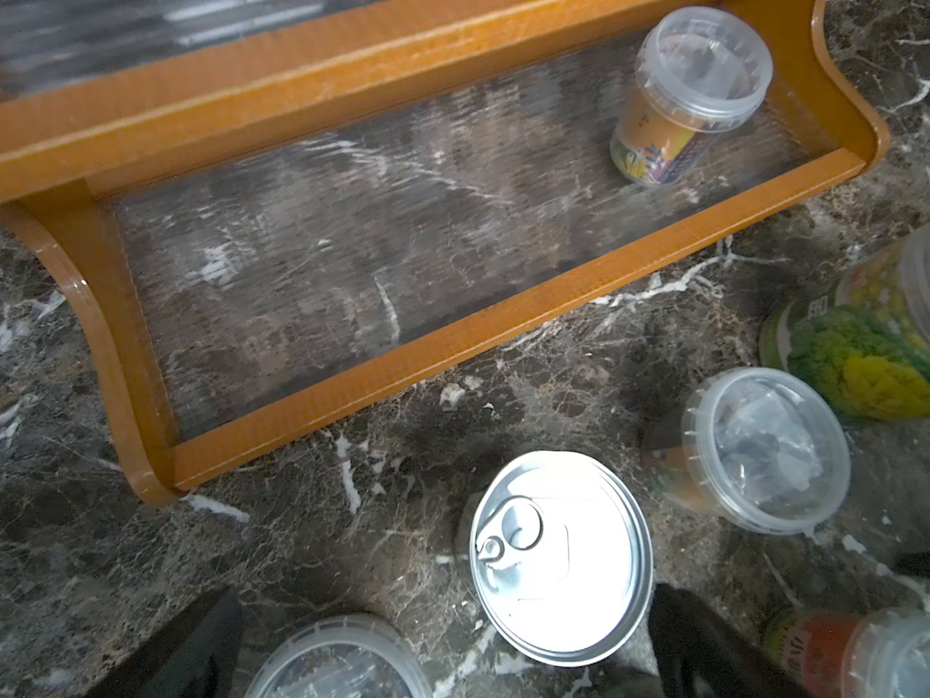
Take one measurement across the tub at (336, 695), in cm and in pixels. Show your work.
Real span: about 6.2 cm
Edges: (249, 685), (430, 685)
Apparent span = 430 - 249 = 181 px
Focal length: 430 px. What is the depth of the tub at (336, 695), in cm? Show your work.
Distance from the camera = focal length * real span / apparent span = 430 * 6.2 / 181 = 14.7 cm
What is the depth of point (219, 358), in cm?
23.9
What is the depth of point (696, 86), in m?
0.231
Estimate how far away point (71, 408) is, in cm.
22.8
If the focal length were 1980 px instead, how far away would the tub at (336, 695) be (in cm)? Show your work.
Distance from the camera = focal length * real span / apparent span = 1980 * 6.2 / 181 = 67.8 cm
